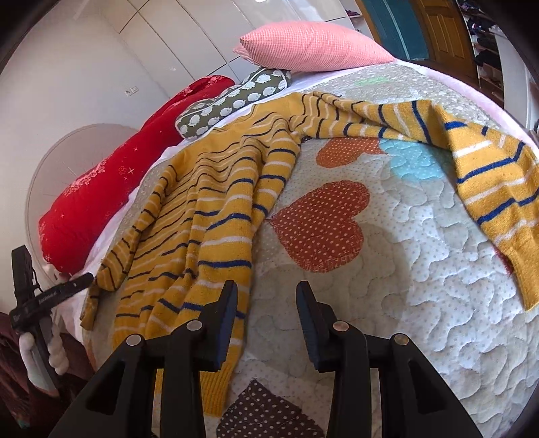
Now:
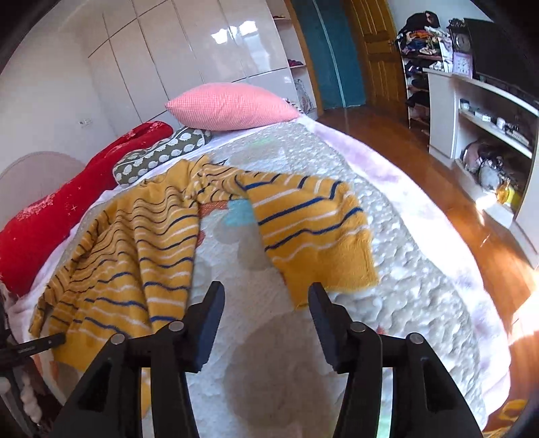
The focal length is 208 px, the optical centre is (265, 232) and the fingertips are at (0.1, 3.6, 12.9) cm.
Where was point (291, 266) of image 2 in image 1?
[518, 251]
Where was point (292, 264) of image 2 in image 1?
[518, 248]
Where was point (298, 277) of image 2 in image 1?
[526, 265]
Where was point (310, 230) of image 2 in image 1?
[515, 200]
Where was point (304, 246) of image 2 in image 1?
[521, 224]
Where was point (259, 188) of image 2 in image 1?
[460, 130]
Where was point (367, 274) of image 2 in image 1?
out of view
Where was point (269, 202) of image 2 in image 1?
[473, 153]
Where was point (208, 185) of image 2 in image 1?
[337, 117]
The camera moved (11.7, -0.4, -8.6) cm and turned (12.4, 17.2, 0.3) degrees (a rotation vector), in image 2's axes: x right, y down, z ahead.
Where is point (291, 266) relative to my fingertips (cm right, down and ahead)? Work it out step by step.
Match in image 1: (518, 251)
Lens distortion: too large to triangulate
Estimated depth ~ 18.2 cm
Right of the camera = (x - centre x) * depth / focal length = (291 - 265) * 18.2 / 208 = 2.3 cm
Down from the camera = (y - centre y) * depth / focal length = (266 - 232) * 18.2 / 208 = 3.0 cm
From the fingertips = (right, down, depth) - fingertips = (2.3, 3.0, 18.2) - (0.1, 3.6, 12.9) = (2.2, -0.6, 5.3) cm
Between the fingers? no
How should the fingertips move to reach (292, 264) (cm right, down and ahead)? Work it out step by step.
Match in image 1: (518, 248)
Lens distortion: too large to triangulate
Estimated depth ~ 18.2 cm
Right of the camera = (x - centre x) * depth / focal length = (292 - 265) * 18.2 / 208 = 2.4 cm
Down from the camera = (y - centre y) * depth / focal length = (264 - 232) * 18.2 / 208 = 2.8 cm
From the fingertips = (right, down, depth) - fingertips = (2.4, 2.8, 18.2) - (0.1, 3.6, 12.9) = (2.3, -0.8, 5.3) cm
Between the fingers? no
